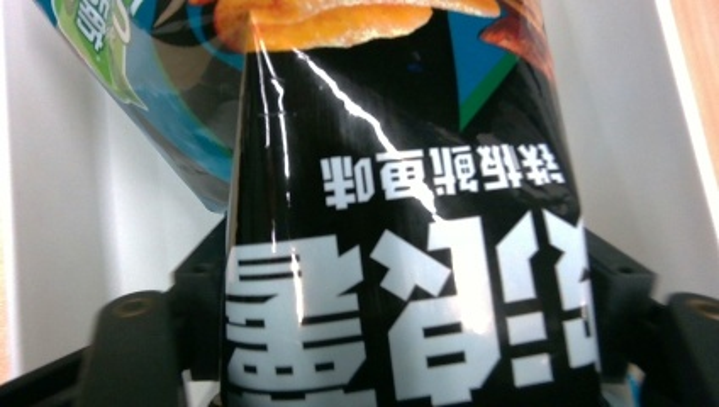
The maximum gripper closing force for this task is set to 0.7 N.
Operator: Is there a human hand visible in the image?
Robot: No, there is not.
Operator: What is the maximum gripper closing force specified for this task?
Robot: 0.7 N
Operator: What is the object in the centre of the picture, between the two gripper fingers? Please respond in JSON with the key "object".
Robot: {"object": "black snack packet with white lettering"}
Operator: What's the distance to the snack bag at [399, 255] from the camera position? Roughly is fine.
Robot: 62mm.
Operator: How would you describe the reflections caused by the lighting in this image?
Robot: Bright glare on glossy packaging
